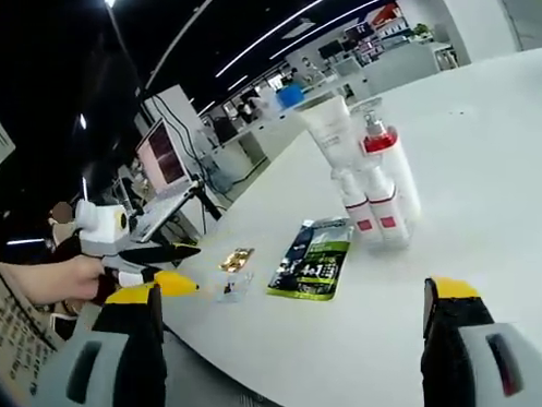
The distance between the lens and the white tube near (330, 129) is twenty-five centimetres.
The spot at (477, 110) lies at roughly thirty-three centimetres from the camera.
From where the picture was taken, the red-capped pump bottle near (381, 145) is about twenty-two centimetres away.
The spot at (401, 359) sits fourteen centimetres from the camera.
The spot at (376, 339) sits seventeen centimetres from the camera.
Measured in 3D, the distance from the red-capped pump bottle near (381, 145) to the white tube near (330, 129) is six centimetres.
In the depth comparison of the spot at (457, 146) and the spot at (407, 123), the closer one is the spot at (457, 146).
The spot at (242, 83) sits five hundred four centimetres from the camera.
